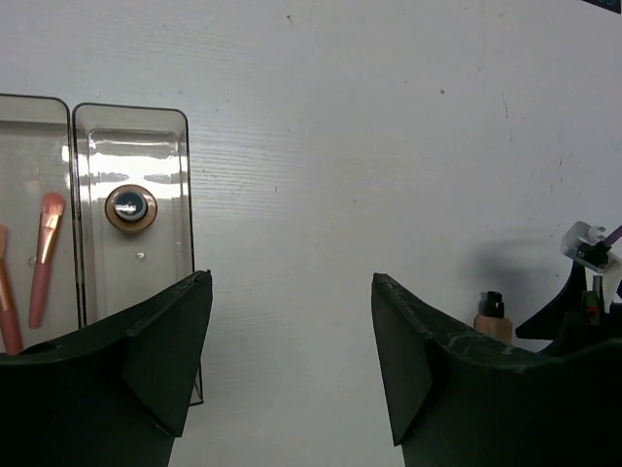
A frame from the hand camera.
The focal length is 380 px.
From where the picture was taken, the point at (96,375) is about 3 inches away.
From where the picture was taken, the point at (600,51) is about 23 inches away.
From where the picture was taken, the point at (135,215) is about 10 inches away.
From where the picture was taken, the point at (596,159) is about 23 inches away.
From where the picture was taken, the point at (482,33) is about 19 inches away.
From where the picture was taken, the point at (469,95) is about 19 inches away.
